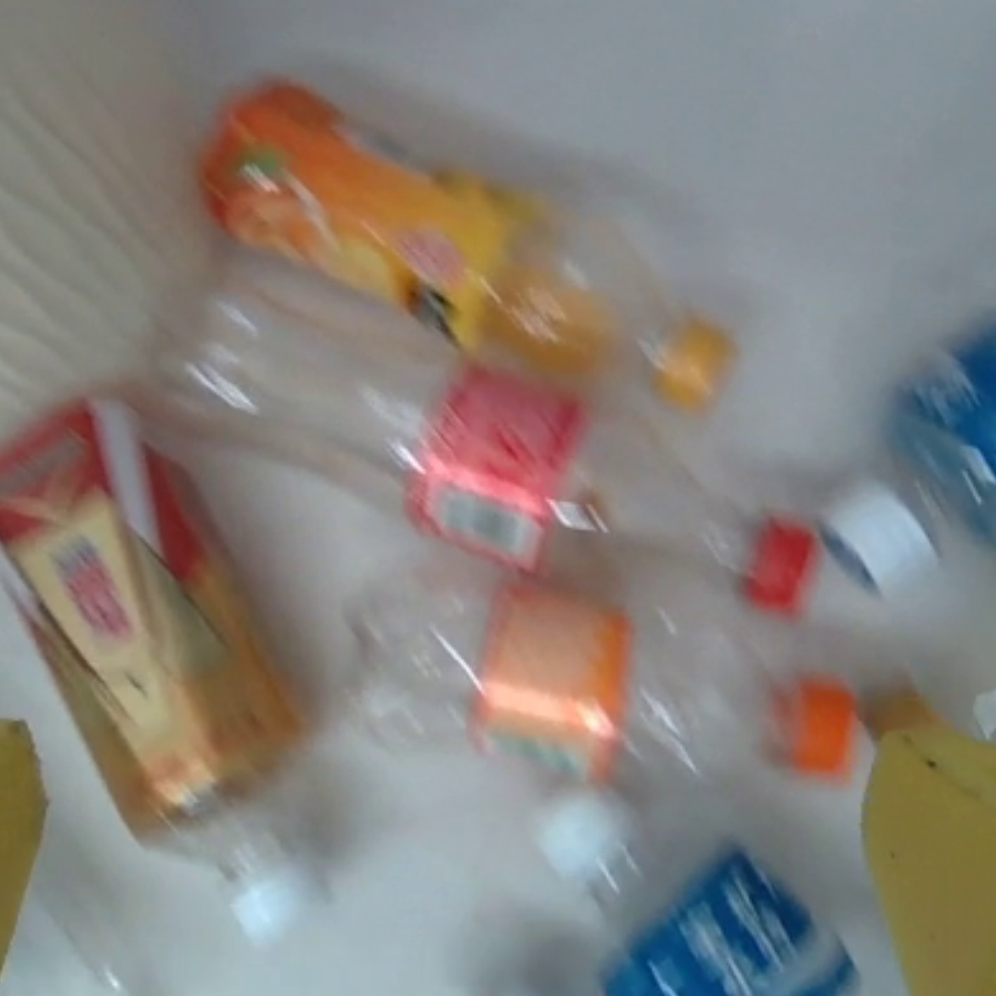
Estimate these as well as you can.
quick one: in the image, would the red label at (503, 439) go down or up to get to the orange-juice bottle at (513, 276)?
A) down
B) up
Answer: B
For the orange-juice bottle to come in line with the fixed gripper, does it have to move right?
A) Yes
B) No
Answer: B
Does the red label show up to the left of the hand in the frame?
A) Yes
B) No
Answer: B
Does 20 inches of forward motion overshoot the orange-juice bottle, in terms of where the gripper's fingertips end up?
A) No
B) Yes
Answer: B
